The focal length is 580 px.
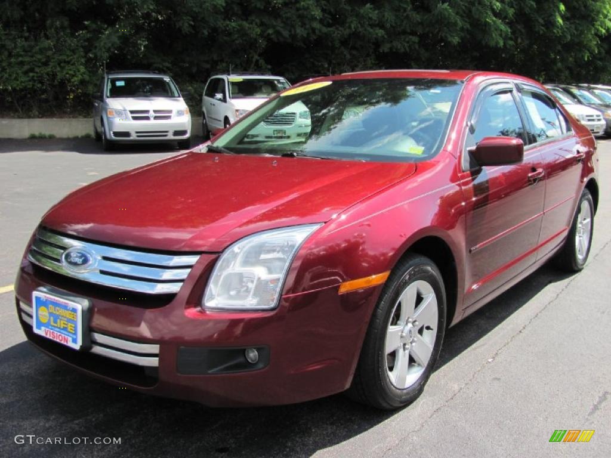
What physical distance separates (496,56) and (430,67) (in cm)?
365

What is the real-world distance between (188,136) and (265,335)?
477 inches

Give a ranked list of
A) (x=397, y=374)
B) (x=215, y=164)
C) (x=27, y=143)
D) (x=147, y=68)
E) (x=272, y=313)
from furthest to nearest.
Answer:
(x=147, y=68)
(x=27, y=143)
(x=215, y=164)
(x=397, y=374)
(x=272, y=313)

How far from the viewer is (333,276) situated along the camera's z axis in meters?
2.32

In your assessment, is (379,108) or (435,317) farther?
(379,108)

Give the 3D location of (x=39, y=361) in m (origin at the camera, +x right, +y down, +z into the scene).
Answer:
(-1.47, 0.73, 3.22)

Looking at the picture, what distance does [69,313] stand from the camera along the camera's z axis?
7.79ft

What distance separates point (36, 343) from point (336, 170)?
1.63m

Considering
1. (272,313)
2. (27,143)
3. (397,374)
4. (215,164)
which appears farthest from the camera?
(27,143)

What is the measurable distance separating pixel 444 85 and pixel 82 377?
270cm

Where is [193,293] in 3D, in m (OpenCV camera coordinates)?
(-0.43, 0.25, 2.22)

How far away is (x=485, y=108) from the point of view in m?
3.63

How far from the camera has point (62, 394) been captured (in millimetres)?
2887

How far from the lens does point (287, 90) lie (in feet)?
14.1

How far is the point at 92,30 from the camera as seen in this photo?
16031mm

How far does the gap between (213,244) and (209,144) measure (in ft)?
5.95

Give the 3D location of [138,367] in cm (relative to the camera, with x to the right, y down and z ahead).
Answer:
(-67, 56, 234)

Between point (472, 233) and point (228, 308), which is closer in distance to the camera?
point (228, 308)

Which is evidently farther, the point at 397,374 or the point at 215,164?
the point at 215,164

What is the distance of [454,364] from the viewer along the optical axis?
3.34 meters

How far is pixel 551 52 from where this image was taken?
925 inches

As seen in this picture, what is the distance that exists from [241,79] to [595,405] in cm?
1322

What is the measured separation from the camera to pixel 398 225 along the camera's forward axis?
2.59 metres
